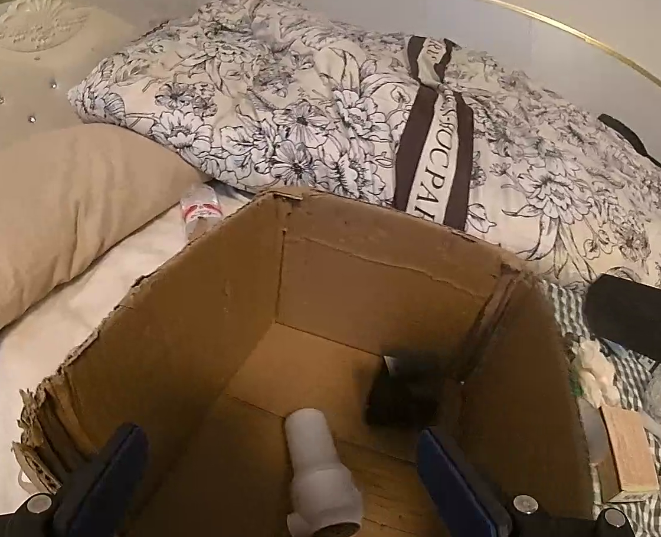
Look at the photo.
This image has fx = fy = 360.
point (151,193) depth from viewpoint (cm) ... 49.7
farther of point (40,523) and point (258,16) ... point (258,16)
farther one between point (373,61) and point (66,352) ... point (373,61)
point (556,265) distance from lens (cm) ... 48.2
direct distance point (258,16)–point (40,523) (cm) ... 92.8
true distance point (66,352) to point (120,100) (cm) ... 47.1
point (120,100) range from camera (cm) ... 52.4
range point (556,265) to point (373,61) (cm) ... 43.9
